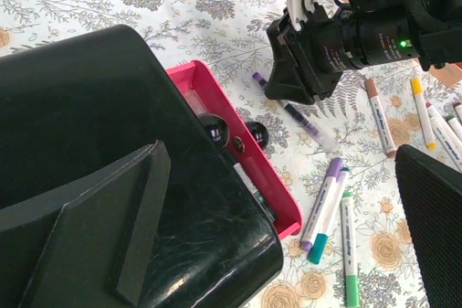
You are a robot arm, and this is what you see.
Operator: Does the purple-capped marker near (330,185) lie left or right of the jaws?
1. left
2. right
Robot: 2. right
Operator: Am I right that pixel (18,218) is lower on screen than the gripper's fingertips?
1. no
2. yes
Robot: 2. yes
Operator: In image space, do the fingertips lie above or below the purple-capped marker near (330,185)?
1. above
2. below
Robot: 1. above
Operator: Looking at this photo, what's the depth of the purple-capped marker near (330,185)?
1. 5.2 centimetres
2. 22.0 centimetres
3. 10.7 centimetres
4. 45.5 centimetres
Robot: 4. 45.5 centimetres
